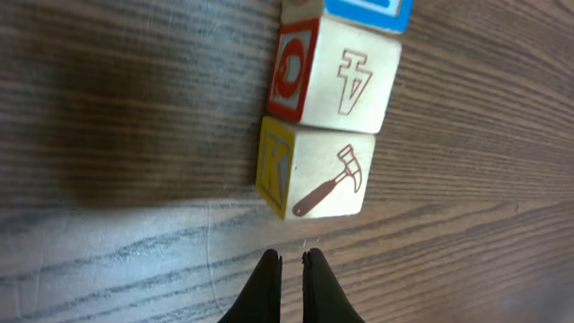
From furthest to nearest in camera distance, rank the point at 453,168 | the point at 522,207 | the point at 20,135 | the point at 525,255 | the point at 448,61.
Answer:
the point at 525,255 > the point at 522,207 > the point at 453,168 > the point at 448,61 > the point at 20,135

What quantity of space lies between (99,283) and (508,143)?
0.742ft

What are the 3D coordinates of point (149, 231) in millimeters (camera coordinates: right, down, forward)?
(-51, 25, 106)

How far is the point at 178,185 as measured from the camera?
0.106m

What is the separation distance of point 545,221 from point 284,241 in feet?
0.768

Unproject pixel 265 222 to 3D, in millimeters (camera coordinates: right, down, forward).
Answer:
(-10, 26, 125)

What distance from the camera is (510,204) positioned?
20.4 centimetres

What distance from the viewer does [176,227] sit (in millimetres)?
110

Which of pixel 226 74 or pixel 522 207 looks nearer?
pixel 226 74

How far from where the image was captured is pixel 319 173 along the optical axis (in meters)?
0.092

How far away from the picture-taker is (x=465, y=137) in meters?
0.162

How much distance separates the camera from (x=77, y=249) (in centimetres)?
9.8

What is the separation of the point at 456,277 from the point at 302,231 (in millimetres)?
141

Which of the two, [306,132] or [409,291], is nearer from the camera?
[306,132]

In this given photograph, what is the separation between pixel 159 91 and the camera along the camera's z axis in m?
0.094

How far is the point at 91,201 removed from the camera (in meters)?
0.095

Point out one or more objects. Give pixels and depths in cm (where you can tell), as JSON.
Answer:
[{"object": "blue-faced block", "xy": [368, 7]}, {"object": "hammer block", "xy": [313, 169], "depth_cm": 9.1}, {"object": "red-sided block", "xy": [336, 76], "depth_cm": 8.4}]

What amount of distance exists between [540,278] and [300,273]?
261 millimetres
